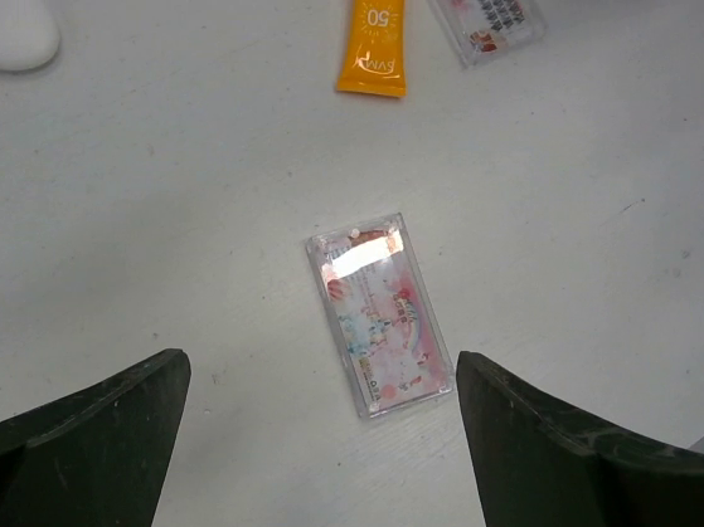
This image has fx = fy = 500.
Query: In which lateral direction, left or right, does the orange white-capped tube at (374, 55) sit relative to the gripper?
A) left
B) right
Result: B
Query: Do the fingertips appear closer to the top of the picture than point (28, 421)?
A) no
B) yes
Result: B
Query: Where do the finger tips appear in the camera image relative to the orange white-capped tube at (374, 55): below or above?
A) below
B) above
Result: A
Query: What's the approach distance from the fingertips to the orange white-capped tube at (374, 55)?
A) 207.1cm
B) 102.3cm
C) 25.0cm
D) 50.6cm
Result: C
